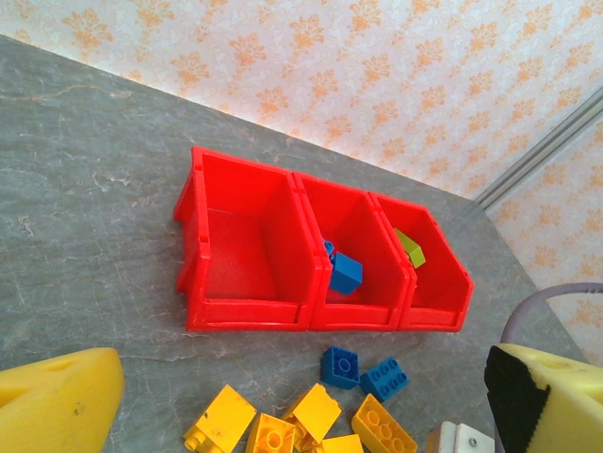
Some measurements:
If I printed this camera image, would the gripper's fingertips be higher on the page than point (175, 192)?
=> no
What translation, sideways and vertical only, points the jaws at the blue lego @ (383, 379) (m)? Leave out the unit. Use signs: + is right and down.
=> (+0.086, +0.238)
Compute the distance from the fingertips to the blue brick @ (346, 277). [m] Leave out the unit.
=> 0.352
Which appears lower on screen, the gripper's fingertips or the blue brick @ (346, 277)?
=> the gripper's fingertips
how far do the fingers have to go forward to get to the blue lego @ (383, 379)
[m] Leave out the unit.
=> 0.209
